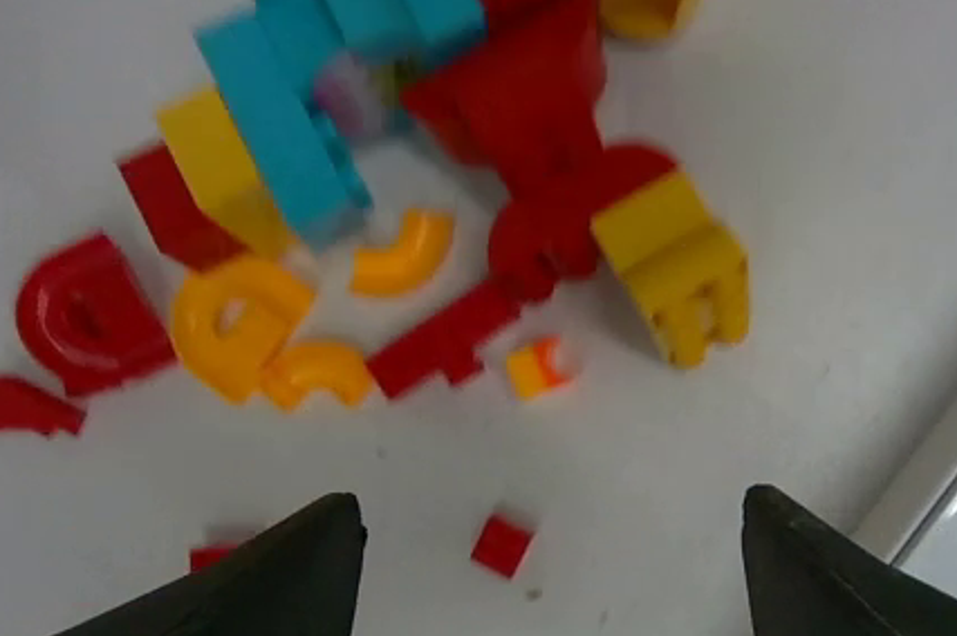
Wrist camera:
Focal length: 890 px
> Looking at the yellow brick seen at x=198, y=128, how wide is it? A rough figure will do.
2 cm
> Quick one: depth of the yellow brick seen at x=198, y=128?
A) 24 cm
B) 14 cm
A
